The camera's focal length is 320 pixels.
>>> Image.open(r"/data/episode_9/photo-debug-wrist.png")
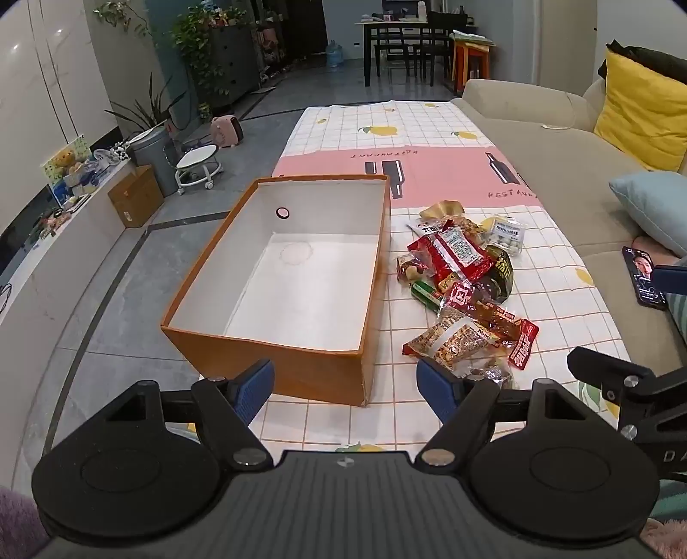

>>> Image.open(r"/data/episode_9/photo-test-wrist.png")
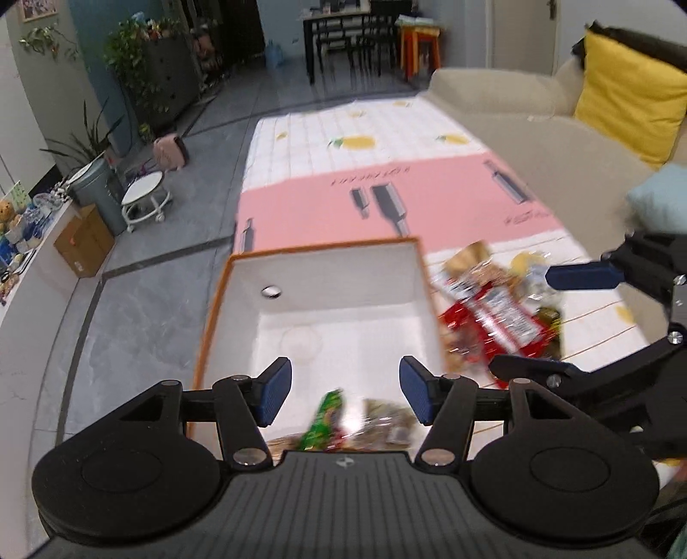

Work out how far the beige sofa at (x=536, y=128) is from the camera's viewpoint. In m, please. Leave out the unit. 0.743
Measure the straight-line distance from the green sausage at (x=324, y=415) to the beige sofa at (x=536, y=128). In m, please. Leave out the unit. 0.948
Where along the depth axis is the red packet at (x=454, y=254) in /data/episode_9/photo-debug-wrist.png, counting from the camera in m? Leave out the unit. 0.422
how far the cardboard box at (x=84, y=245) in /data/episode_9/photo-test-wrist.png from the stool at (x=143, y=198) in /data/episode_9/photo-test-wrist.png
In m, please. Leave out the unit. 0.379
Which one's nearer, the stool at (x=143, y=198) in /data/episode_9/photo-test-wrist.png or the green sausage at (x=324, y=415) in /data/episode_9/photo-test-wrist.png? green sausage
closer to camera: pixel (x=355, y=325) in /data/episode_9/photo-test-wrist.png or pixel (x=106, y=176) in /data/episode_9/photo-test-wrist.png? pixel (x=355, y=325) in /data/episode_9/photo-test-wrist.png
